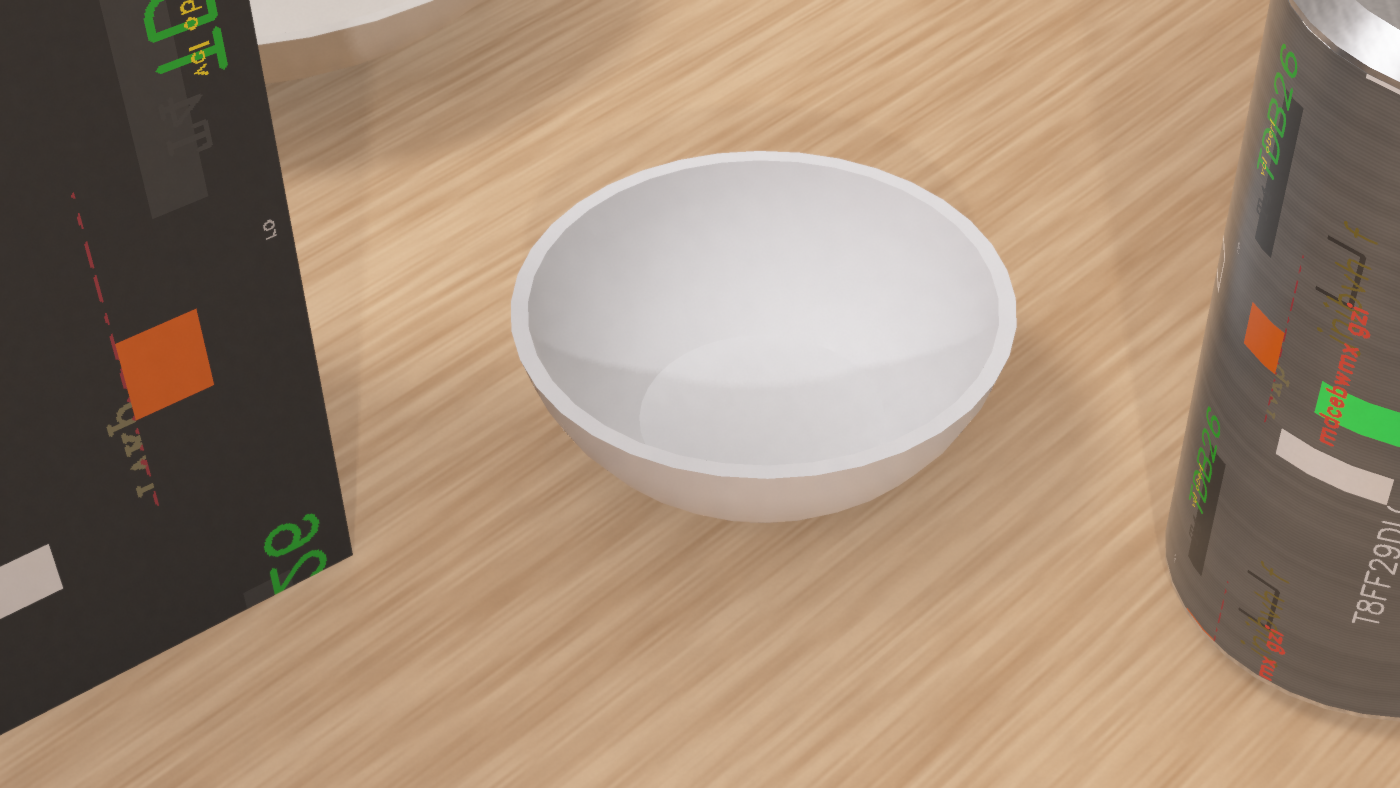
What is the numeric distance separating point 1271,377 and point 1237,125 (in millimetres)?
166

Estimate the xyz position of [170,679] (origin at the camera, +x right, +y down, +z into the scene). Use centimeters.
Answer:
(-8.7, 4.7, 34.4)

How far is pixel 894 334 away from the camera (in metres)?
0.390

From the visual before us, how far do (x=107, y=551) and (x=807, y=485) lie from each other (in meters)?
0.111

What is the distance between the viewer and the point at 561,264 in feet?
1.244

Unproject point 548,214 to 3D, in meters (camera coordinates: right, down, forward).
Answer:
(-0.032, -0.037, 0.435)

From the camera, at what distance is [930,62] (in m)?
0.474

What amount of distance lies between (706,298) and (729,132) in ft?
0.223

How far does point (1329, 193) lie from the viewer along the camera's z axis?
27.7 centimetres

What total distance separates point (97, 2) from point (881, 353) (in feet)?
0.553

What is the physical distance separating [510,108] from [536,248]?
0.096 meters

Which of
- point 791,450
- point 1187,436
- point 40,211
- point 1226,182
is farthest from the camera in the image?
point 1226,182

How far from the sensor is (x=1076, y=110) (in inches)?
18.08

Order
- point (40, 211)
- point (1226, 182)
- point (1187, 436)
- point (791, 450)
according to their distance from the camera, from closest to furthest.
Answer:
point (40, 211)
point (1187, 436)
point (791, 450)
point (1226, 182)

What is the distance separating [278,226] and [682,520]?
3.75 inches

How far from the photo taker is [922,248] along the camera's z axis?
1.269 feet

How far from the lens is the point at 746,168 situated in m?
0.395

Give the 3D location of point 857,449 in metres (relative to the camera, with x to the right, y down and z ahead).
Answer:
(0.028, 0.010, 0.376)

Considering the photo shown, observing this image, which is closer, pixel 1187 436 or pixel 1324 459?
pixel 1324 459

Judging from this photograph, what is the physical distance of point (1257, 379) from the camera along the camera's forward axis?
1.000ft

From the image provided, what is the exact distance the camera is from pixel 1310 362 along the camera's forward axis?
0.293 meters

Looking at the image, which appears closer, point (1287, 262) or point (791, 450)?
point (1287, 262)
